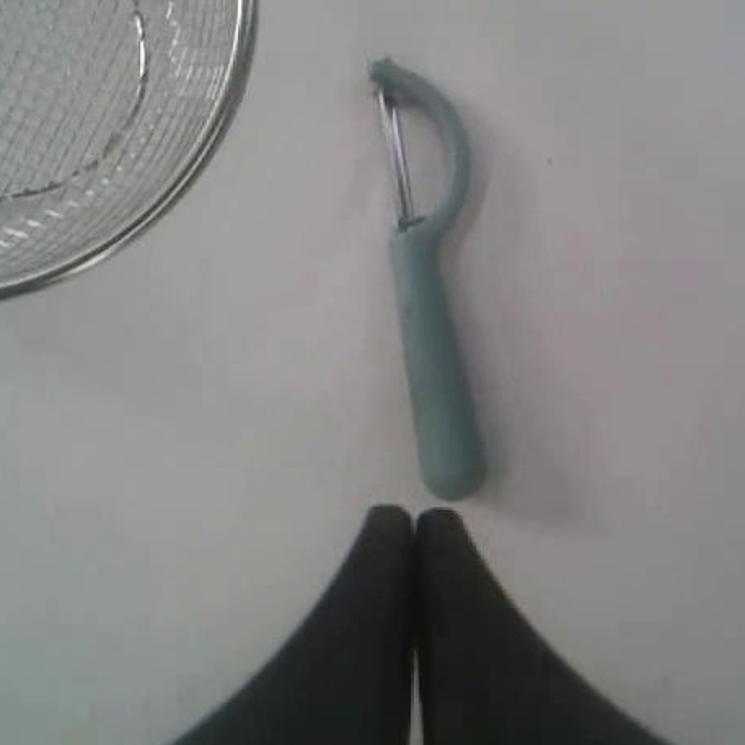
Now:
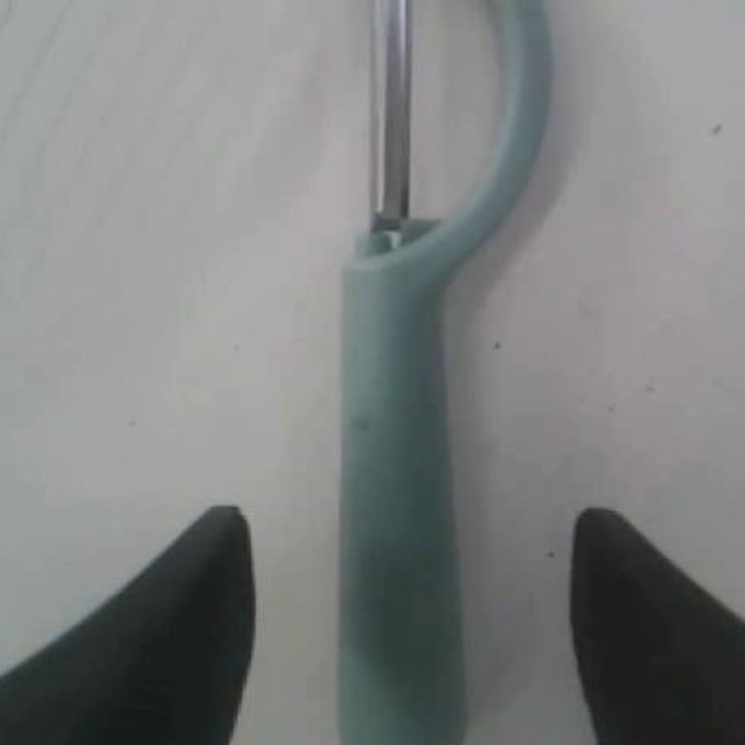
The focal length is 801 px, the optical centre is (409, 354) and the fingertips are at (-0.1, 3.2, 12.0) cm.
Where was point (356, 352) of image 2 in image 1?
[400, 280]
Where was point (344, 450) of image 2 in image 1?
[401, 328]
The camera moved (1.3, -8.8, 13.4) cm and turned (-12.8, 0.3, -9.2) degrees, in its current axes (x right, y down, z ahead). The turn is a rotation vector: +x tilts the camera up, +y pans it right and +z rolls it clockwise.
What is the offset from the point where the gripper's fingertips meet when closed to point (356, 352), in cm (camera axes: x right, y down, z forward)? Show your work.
In image 1: (400, 280)
Lens distortion: small
Corrected for the turn = (400, 280) rotated by (12.8, -0.3, 9.2) degrees = (423, 92)
Parallax in y = 92 - 352 = -260 px
Pixels from centre = 92 - 354 = -262 px
Depth = (focal length * move down - pixels from centre * move ahead) / parallax = (801 * (-8.8) - (-262) * 13.4) / (-260) = (-7048.8 - (-3510.8)) / (-260) = -3538 / (-260) = 13.6 cm
Right of the camera = (x - centre x) * depth / focal length = (356 - 409) * 13.6 / 801 = -0.9 cm
Down from the camera = (y - centre y) * depth / focal length = (352 - 354) * 13.6 / 801 = 0.0 cm
Offset = (right, down, depth) - fingertips = (-0.9, 0.0, 13.6) - (-0.1, 3.2, 12.0) = (-0.8, -3.2, 1.6) cm
Between the fingers? no
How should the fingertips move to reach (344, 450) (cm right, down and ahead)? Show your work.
In image 1: (401, 328)
Lens distortion: small
Corrected for the turn = (401, 328) rotated by (12.8, -0.3, 9.2) degrees = (416, 144)
Parallax in y = 144 - 450 = -306 px
Pixels from centre = 144 - 354 = -210 px
Depth = (focal length * move down - pixels from centre * move ahead) / parallax = (801 * (-8.8) - (-210) * 13.4) / (-306) = (-7048.8 - (-2814)) / (-306) = -4234.8 / (-306) = 13.8 cm
Right of the camera = (x - centre x) * depth / focal length = (344 - 409) * 13.8 / 801 = -1.1 cm
Down from the camera = (y - centre y) * depth / focal length = (450 - 354) * 13.8 / 801 = 1.7 cm
Offset = (right, down, depth) - fingertips = (-1.1, 1.7, 13.8) - (-0.1, 3.2, 12.0) = (-1.0, -1.5, 1.8) cm
Between the fingers? no
